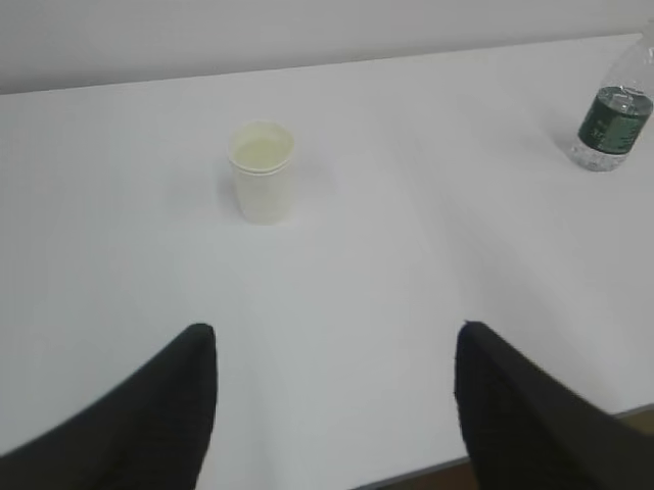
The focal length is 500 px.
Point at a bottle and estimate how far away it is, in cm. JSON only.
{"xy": [618, 114], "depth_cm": 53.0}
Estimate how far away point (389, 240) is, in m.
0.510
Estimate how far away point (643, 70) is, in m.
0.500
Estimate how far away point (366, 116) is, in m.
0.654
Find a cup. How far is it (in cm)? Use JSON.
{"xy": [260, 148], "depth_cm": 50.3}
